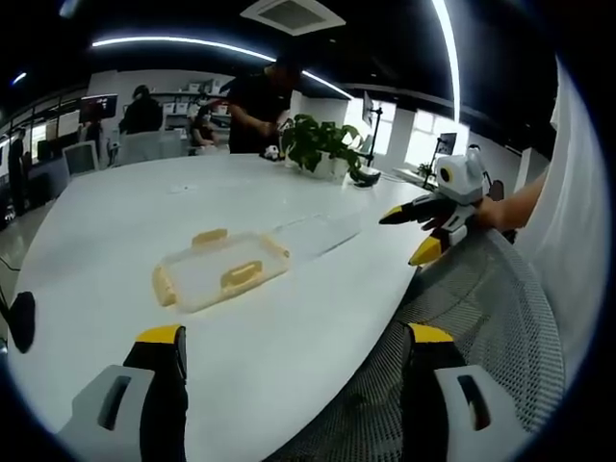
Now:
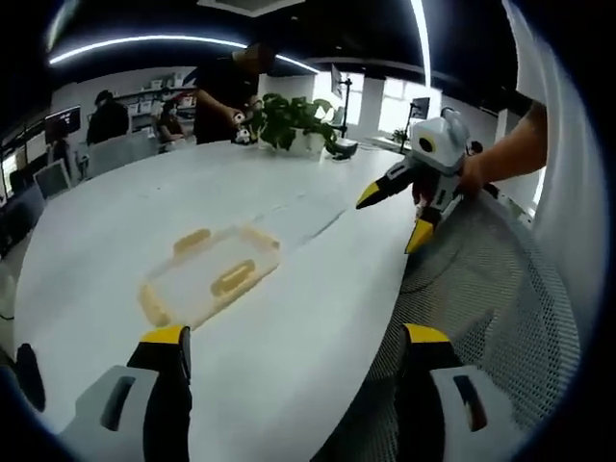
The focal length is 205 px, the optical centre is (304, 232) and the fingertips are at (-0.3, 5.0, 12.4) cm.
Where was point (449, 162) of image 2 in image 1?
[464, 191]
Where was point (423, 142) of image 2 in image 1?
[443, 173]
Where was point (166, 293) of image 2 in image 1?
[177, 276]
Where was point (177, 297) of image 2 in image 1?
[188, 282]
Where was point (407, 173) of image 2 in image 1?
[430, 203]
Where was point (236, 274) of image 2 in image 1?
[244, 271]
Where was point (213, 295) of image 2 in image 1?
[221, 285]
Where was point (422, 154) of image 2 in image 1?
[443, 186]
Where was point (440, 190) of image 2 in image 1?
[454, 216]
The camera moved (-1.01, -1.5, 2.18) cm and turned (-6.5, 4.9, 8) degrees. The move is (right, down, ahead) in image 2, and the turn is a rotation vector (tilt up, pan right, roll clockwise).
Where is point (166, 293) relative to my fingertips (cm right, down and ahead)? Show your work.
Same point in image 1: (177, 276)
Lens distortion: too large to triangulate
Depth by eye ≈ 19.3 cm
Right of the camera ≈ -16.4 cm
Down from the camera ≈ 7.1 cm
Offset = (right, down, depth) - fingertips = (-16.4, 7.1, 19.3) - (-0.3, 5.0, 12.4) = (-16.1, 2.1, 6.9) cm
Would closing now pinch that exact spot? no
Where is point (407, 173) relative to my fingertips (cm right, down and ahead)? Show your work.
Same point in image 1: (430, 203)
Lens distortion: too large to triangulate
Depth by eye ≈ 27.5 cm
Right of the camera ≈ 15.8 cm
Down from the camera ≈ -9.1 cm
Offset = (right, down, depth) - fingertips = (15.8, -9.1, 27.5) - (-0.3, 5.0, 12.4) = (16.1, -14.1, 15.1) cm
Would closing now pinch that exact spot? no
